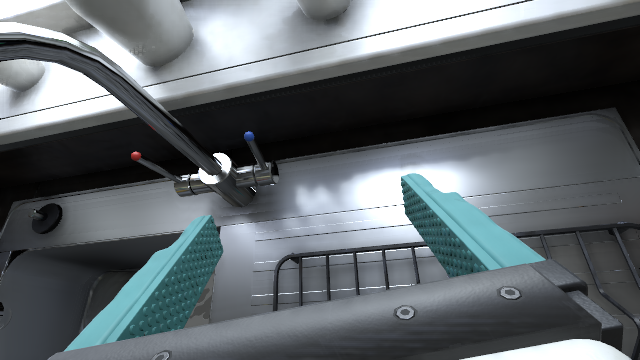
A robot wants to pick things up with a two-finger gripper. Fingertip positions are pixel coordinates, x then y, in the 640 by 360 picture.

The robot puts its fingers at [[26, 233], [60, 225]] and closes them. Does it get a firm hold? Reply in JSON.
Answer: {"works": false, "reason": "slips"}

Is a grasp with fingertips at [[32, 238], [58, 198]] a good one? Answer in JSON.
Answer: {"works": true}

